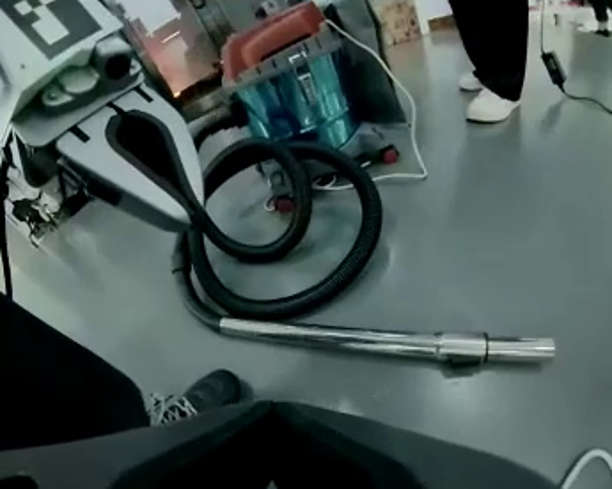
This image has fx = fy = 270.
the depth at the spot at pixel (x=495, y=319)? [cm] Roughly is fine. 36 cm
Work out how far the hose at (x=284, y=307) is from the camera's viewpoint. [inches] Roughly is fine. 19 in
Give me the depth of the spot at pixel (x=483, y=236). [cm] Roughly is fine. 48 cm
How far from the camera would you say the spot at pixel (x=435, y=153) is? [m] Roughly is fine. 0.73 m
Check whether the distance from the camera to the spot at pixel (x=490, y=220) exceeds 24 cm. yes
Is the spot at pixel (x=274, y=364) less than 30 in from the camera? yes
